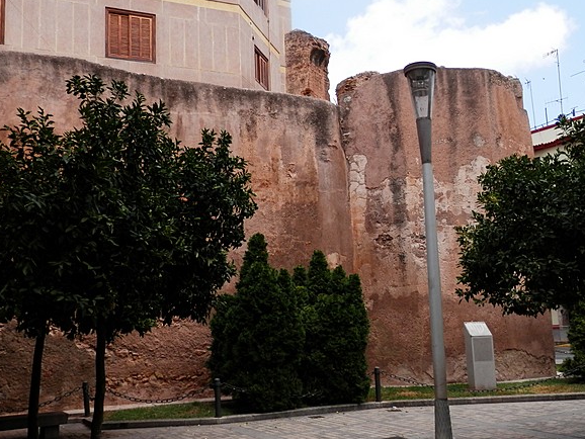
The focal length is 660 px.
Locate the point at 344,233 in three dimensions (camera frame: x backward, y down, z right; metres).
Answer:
(-18.12, 0.37, 1.43)

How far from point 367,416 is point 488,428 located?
2.48 m

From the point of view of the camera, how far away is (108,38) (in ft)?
67.7

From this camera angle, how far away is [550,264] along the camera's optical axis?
25.5ft

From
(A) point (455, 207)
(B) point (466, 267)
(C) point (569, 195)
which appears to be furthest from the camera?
(A) point (455, 207)

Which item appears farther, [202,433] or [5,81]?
[5,81]

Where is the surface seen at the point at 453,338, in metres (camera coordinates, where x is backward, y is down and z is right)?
(-16.93, 3.05, 4.15)

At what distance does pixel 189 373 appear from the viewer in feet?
50.3

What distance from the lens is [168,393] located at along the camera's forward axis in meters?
15.0

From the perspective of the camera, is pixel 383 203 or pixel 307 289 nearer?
pixel 307 289

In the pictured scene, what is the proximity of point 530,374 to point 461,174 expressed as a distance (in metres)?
5.58

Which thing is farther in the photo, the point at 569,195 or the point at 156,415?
the point at 156,415

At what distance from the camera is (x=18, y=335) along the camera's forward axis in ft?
43.4

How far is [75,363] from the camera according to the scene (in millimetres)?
13959

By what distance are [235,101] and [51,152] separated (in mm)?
10464

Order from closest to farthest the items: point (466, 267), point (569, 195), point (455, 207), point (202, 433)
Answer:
point (569, 195)
point (466, 267)
point (202, 433)
point (455, 207)

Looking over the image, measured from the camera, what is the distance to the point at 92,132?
7209 mm

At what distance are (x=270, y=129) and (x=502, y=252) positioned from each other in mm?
10101

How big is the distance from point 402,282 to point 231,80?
9331 millimetres

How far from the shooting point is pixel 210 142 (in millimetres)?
8740

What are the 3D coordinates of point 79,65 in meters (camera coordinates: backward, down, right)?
(-14.94, -3.49, -4.81)

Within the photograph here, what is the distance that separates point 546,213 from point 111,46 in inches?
643

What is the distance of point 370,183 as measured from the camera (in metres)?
18.2
